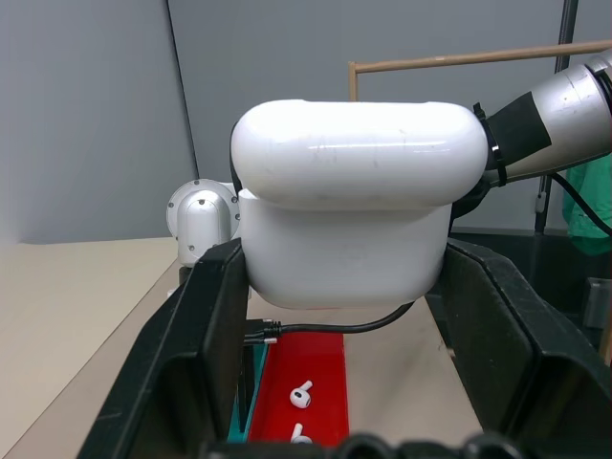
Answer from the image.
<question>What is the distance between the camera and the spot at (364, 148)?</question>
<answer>Depth: 2.7 in.</answer>
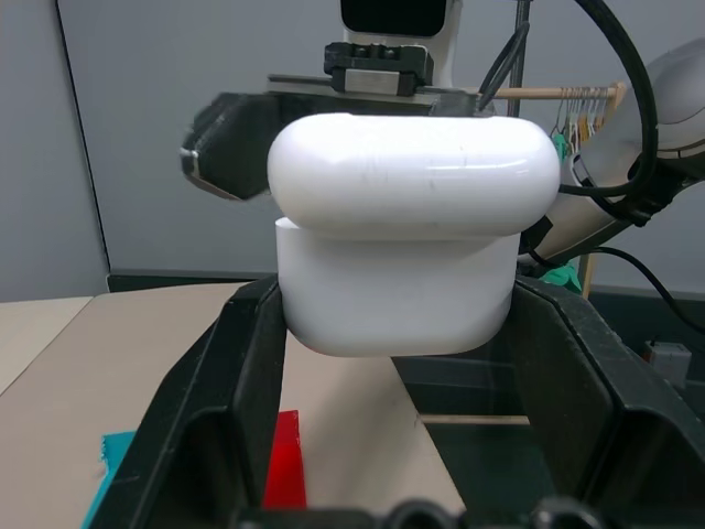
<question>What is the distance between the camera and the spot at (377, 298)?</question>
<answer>Depth: 3.4 in.</answer>
